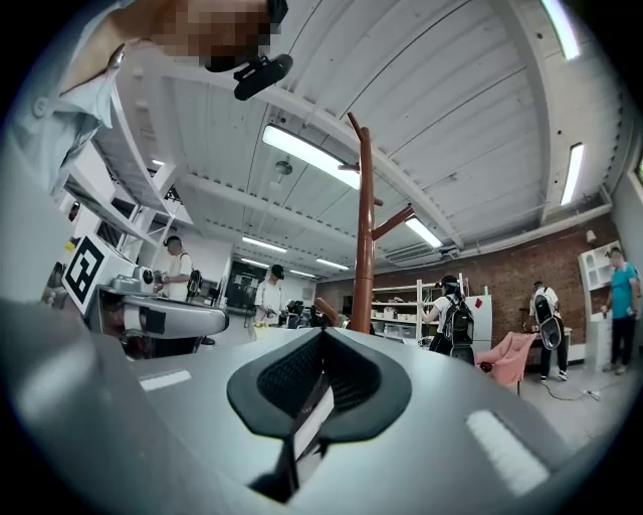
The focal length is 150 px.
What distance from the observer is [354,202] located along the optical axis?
8.233ft

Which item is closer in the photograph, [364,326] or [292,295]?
[364,326]

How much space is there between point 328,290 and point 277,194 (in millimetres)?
3754

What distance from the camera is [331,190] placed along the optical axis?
91.14 inches

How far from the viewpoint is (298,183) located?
7.351 ft

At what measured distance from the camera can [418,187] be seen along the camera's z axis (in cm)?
185.7

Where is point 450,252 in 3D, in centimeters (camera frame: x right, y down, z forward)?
(296.8, -3.8, 293.2)

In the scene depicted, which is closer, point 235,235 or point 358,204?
point 358,204

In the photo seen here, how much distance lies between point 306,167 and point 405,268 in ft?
12.994

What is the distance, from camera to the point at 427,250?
3.231 meters

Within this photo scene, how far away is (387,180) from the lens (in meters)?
1.919

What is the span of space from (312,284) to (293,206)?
3040mm

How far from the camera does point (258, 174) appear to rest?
2.126m

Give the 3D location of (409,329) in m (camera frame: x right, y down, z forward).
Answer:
(2.044, 1.777, 3.110)

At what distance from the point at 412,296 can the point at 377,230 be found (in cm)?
434.9

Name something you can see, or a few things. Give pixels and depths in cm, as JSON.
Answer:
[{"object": "coat rack", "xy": [363, 232], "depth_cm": 27.8}]

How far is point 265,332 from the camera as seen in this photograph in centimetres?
162.6

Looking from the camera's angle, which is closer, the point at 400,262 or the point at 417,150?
the point at 417,150
